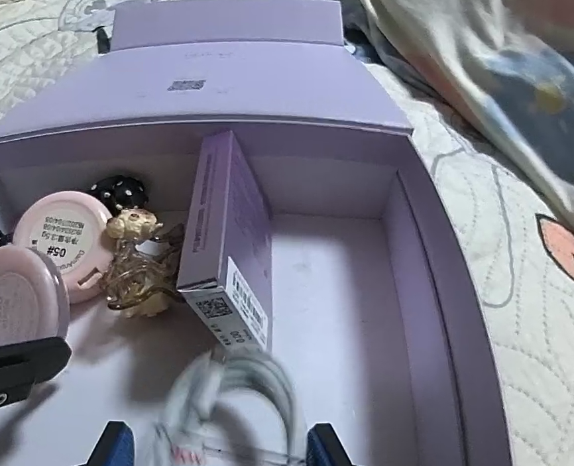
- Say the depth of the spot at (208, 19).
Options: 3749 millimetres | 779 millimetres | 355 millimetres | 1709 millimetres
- 355 millimetres
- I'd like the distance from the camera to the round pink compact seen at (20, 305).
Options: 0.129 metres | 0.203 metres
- 0.129 metres
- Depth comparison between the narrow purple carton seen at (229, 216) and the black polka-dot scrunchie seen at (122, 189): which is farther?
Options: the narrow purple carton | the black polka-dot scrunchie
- the black polka-dot scrunchie
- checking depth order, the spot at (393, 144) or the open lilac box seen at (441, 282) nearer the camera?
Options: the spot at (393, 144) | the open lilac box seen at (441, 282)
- the open lilac box seen at (441, 282)
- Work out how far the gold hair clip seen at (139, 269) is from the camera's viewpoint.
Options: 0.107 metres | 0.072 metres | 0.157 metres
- 0.157 metres
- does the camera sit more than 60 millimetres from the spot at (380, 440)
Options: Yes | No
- Yes
